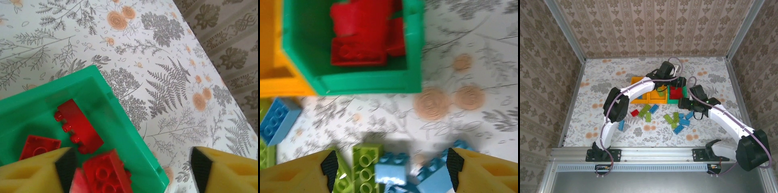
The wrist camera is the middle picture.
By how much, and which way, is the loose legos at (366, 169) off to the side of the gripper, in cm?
2.8 cm to the left

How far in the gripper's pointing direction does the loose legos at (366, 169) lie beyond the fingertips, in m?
0.057 m

